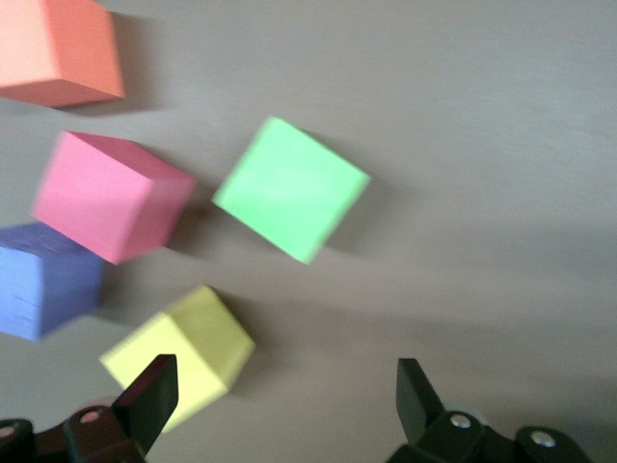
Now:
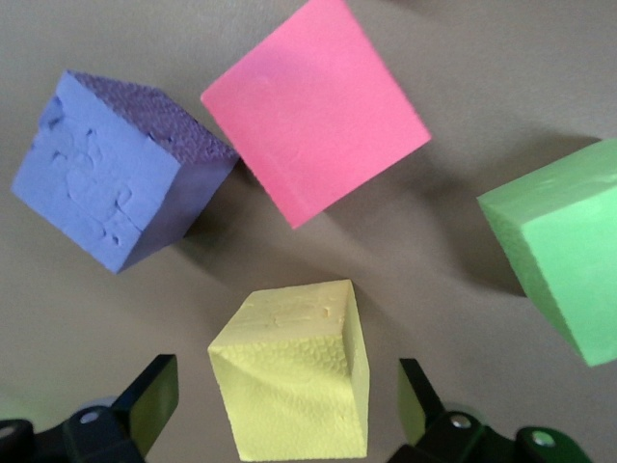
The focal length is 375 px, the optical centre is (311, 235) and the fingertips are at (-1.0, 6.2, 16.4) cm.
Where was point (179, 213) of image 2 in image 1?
[69, 286]
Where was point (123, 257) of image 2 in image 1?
[33, 326]
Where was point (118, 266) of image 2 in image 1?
[32, 334]
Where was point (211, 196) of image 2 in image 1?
[100, 271]
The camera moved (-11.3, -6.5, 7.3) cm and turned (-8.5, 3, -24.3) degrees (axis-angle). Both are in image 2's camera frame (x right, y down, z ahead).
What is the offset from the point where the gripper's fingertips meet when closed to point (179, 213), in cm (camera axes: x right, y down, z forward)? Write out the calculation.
Same point in image 1: (69, 286)
Lens distortion: small
Corrected for the turn = (69, 286) rotated by (8.5, -3, 24.3) degrees = (50, 119)
Parallax in x = 50 - 179 = -129 px
Pixels from centre = 50 - 311 = -261 px
Depth = (focal length * move right - pixels from centre * move ahead) / parallax = (375 * (-11.3) - (-261) * 7.3) / (-129) = (-4237.5 - (-1905.3)) / (-129) = -2332.2 / (-129) = 18.1 cm
Right of the camera = (x - centre x) * depth / focal length = (179 - 311) * 18.1 / 375 = -6.4 cm
Down from the camera = (y - centre y) * depth / focal length = (213 - 235) * 18.1 / 375 = -1.1 cm
Offset = (right, down, depth) - fingertips = (-6.4, -1.1, 18.1) - (-1.0, 6.2, 16.4) = (-5.4, -7.3, 1.7) cm
Between the fingers? no
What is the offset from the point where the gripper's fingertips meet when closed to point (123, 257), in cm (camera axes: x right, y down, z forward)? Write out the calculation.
Same point in image 1: (33, 326)
Lens distortion: small
Corrected for the turn = (33, 326) rotated by (8.5, -3, 24.3) degrees = (0, 143)
Parallax in x = 0 - 123 = -123 px
Pixels from centre = 0 - 311 = -311 px
Depth = (focal length * move right - pixels from centre * move ahead) / parallax = (375 * (-11.3) - (-311) * 7.3) / (-123) = (-4237.5 - (-2270.3)) / (-123) = -1967.2 / (-123) = 16.0 cm
Right of the camera = (x - centre x) * depth / focal length = (123 - 311) * 16.0 / 375 = -8.0 cm
Down from the camera = (y - centre y) * depth / focal length = (257 - 235) * 16.0 / 375 = 0.9 cm
Offset = (right, down, depth) - fingertips = (-8.0, 0.9, 16.0) - (-1.0, 6.2, 16.4) = (-7.0, -5.3, -0.4) cm
Between the fingers? no
